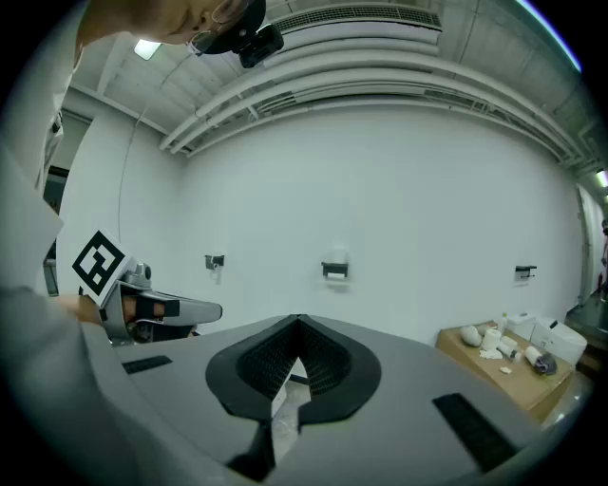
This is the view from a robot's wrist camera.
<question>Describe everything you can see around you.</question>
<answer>My gripper's grey body and dark ribbed jaws fill the bottom of the view, and a second gripper with a black-and-white marker is on the left, near a person leaning in at the top left. Ahead is a plain white wall with three dark fixtures mounted on it, below a ceiling with pipes and ducts. On the right is a brown table with a jumble of mostly white items on it.</answer>
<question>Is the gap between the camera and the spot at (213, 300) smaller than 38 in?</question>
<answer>Nope</answer>
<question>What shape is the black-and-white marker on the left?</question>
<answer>Square</answer>
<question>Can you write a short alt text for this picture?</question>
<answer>Fisheye view from a gripper facing a white wall, with a person and another gripper on the left and a cluttered brown table on the right.</answer>
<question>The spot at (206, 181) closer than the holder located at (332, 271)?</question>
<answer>Nope</answer>
